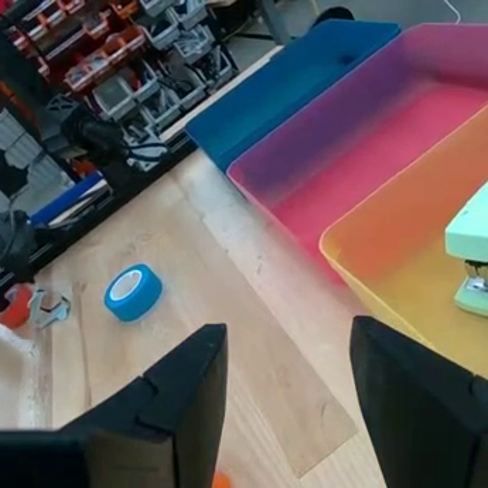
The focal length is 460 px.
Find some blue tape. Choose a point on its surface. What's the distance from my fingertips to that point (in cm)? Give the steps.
Where the fingertips would meet: pixel (287, 334), depth ≈ 10.9 cm
Blue tape: pixel (136, 287), depth ≈ 48.6 cm
Forward = object depth - fingertip depth = 48.6 - 10.9 = 37.7 cm
Right of the fingertips ≈ -12.5 cm
Down from the fingertips ≈ 1.5 cm
Straight-line distance = √(forward² + right² + down²) = √(37.7² + (-12.5)² + 1.5²) = 39.7 cm
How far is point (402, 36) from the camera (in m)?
0.472
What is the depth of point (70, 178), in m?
2.790
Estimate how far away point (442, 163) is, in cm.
32.6
